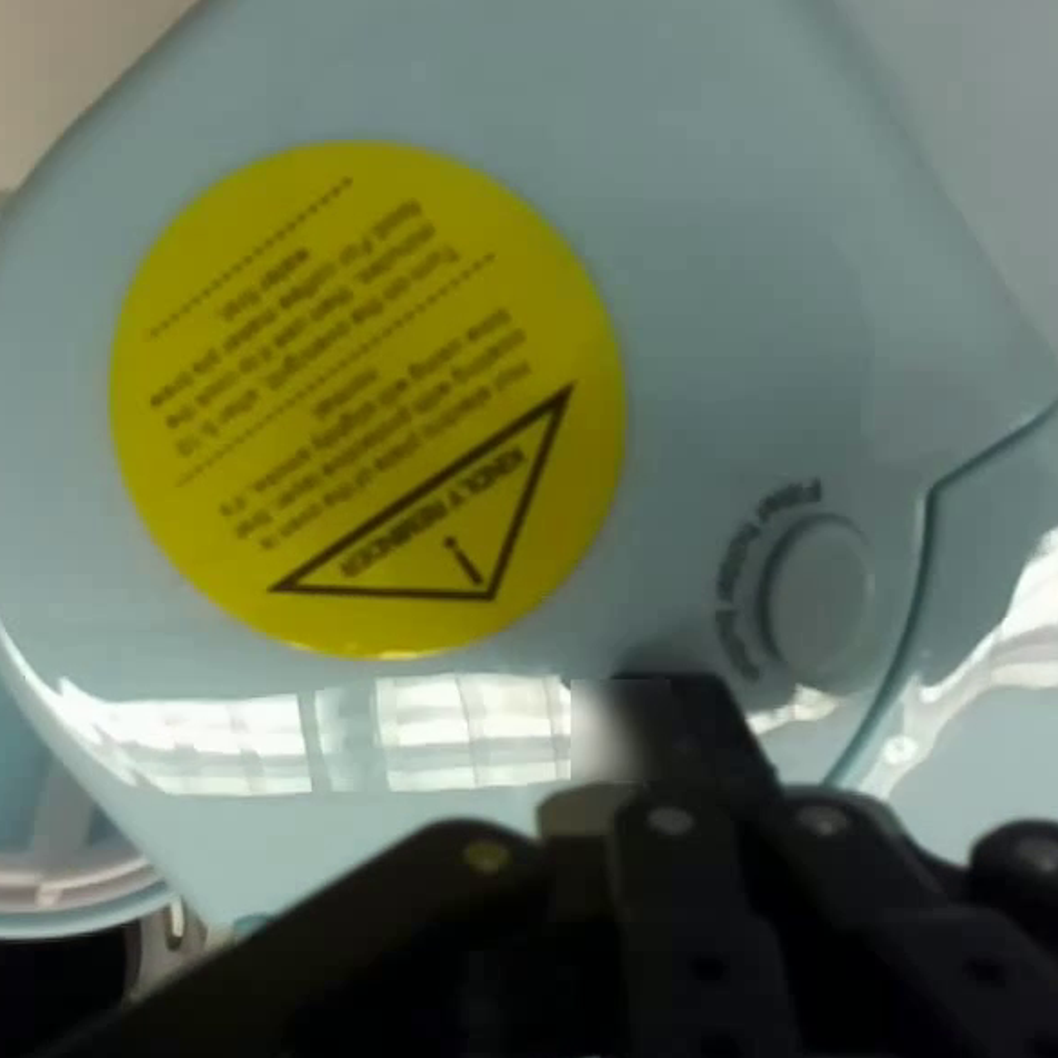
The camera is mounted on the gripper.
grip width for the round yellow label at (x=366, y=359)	63 mm
